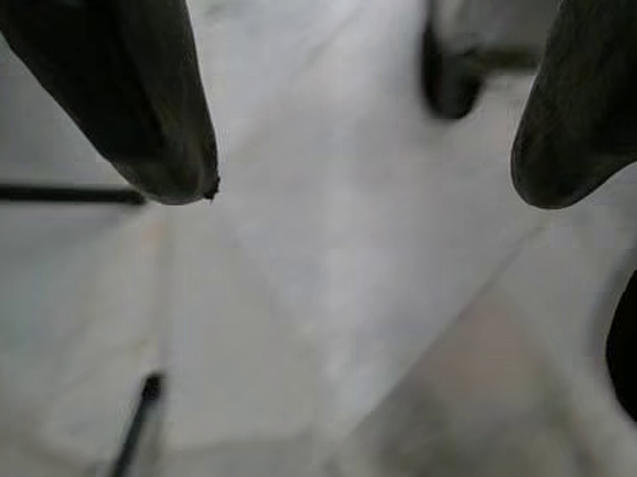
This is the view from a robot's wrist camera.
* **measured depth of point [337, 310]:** 61.9 cm
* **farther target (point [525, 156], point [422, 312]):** point [422, 312]
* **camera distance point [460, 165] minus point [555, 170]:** 51.2 cm
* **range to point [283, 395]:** 62.6 cm
